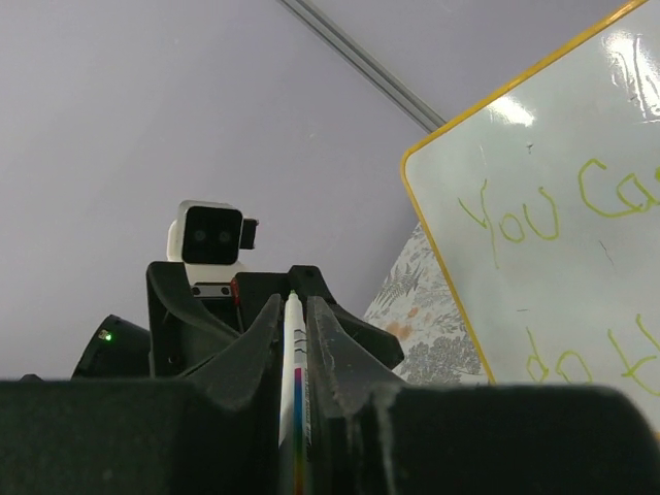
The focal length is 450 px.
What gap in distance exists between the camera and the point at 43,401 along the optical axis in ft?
0.10

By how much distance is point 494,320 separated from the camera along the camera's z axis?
0.41 meters

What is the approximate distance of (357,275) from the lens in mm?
913

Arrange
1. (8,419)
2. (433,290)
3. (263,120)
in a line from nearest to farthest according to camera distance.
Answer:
(8,419) → (433,290) → (263,120)

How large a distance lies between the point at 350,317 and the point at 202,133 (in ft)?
2.16

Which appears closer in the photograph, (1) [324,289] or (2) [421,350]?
(1) [324,289]

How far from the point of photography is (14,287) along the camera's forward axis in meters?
0.69

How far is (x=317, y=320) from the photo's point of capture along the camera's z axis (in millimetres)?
117

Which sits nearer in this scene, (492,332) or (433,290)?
(492,332)

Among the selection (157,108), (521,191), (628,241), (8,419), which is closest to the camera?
(8,419)

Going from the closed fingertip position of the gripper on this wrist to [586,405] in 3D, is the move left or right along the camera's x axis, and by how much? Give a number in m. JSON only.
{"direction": "right", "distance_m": 0.029}

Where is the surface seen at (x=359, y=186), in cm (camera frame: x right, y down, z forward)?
(5.9, -12.6, 92.3)

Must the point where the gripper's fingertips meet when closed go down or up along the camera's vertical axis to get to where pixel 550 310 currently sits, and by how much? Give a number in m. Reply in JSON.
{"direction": "down", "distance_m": 0.031}

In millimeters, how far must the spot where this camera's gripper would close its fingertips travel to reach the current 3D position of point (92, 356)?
217

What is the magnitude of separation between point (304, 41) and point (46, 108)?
1.619 feet

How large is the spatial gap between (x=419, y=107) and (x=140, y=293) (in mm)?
673

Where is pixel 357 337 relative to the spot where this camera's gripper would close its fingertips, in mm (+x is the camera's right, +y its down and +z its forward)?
(24, 27, 85)

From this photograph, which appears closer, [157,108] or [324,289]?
[324,289]

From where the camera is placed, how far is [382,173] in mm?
943

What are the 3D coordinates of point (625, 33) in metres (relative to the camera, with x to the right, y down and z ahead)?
(0.168, -0.122, 0.264)

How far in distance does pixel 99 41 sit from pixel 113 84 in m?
0.08

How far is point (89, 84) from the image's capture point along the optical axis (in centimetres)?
74.5

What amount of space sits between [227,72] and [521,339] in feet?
2.29

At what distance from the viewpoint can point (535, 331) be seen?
15.04 inches

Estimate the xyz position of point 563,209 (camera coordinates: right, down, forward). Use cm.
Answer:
(16.6, -2.7, 32.8)

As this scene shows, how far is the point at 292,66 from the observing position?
0.88m

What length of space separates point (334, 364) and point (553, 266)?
1.023 feet
